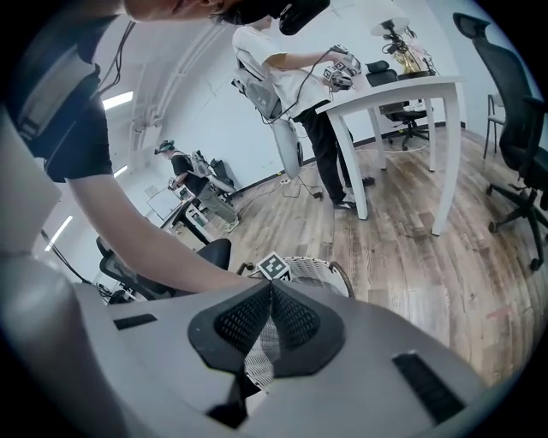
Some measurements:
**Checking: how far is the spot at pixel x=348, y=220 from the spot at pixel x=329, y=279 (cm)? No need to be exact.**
Approximately 67 centimetres

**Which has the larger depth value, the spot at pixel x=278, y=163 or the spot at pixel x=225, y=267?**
The spot at pixel x=278, y=163

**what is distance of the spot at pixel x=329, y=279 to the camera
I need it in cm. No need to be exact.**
Approximately 40 centimetres

